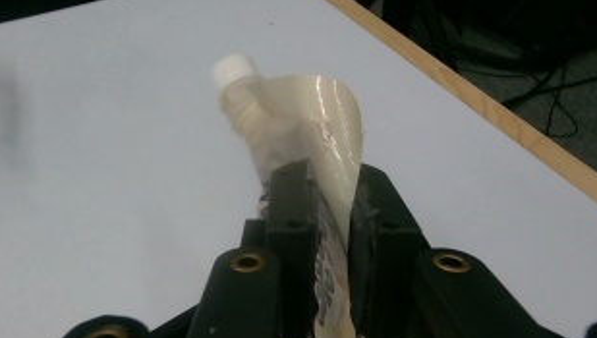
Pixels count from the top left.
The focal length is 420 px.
- the pouch z distance from camera: 4.1 inches
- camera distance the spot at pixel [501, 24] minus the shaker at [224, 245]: shaker not found
